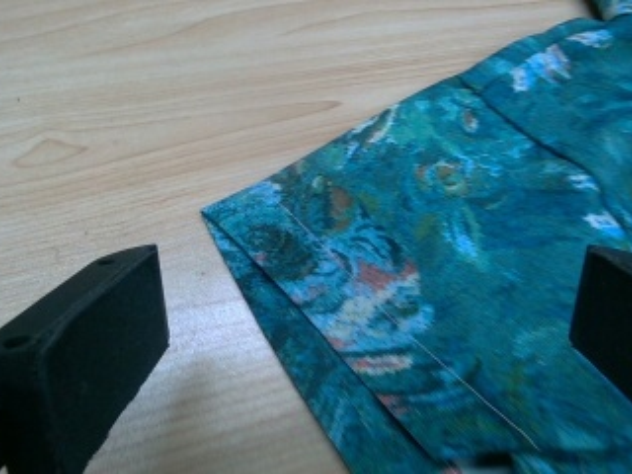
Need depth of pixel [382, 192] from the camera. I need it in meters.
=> 0.145
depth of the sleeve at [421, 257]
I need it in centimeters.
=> 13.3
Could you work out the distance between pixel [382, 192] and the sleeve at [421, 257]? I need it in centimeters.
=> 2.7
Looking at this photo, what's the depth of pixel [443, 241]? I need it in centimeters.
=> 13.6
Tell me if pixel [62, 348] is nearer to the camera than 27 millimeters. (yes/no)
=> No.
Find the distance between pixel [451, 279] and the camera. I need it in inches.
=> 5.1
